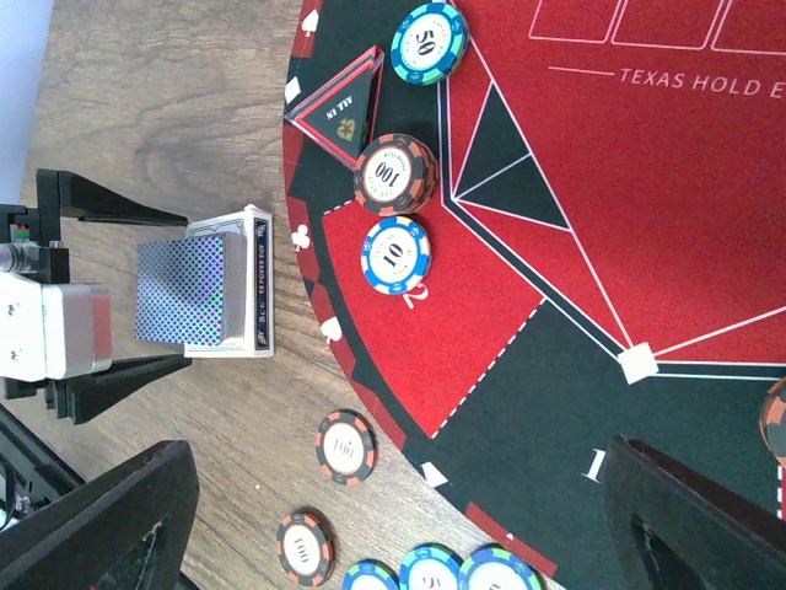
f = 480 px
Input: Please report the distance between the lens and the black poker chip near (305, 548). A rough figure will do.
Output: 27 cm
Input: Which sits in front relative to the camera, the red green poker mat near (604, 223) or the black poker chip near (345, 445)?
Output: The red green poker mat
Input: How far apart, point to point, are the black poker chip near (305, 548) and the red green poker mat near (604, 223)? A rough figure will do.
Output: 23 cm
